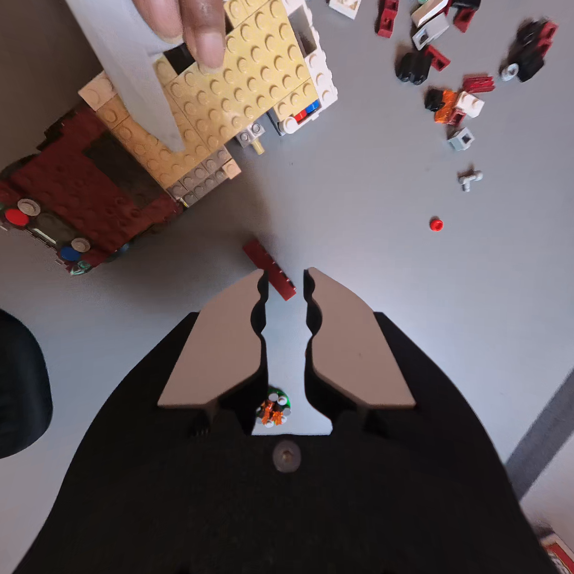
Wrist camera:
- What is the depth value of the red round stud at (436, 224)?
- 17.0 cm
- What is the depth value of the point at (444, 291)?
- 18.6 cm
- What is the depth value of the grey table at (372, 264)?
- 17.7 cm
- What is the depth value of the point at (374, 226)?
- 17.0 cm
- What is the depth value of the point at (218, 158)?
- 13.4 cm
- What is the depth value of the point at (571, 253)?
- 18.4 cm
